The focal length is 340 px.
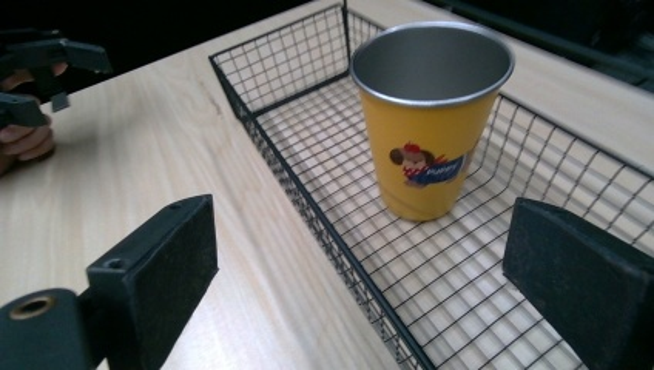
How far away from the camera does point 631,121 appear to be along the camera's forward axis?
28.5cm

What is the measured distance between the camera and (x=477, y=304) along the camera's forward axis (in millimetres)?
203

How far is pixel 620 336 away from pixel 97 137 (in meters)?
0.46

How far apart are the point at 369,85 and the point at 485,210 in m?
0.13

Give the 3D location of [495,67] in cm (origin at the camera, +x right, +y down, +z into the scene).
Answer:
(9.6, -6.7, 18.8)

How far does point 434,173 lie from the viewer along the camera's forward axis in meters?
0.20

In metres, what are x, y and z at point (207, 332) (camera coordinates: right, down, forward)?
(-0.078, 0.096, 0.218)

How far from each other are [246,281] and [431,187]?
143mm

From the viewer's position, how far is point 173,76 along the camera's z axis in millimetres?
457

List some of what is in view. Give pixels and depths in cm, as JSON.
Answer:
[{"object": "cup", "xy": [428, 116], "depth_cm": 16.1}]

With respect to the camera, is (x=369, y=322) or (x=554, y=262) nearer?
(x=554, y=262)

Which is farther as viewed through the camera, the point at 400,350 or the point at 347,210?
the point at 347,210

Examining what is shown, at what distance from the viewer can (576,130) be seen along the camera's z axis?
0.940 ft

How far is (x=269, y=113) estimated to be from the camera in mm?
366

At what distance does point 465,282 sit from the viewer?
0.21 m

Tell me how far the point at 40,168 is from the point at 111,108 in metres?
0.11

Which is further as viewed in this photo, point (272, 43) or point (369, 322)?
point (272, 43)

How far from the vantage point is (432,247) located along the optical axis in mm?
233
